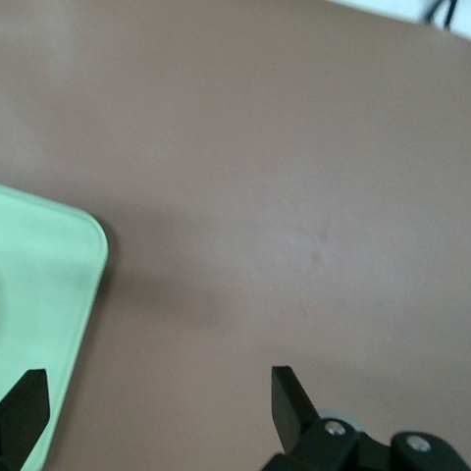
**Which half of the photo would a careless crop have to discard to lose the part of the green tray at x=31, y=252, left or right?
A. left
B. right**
A. left

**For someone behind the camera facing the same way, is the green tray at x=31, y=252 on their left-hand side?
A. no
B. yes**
B. yes

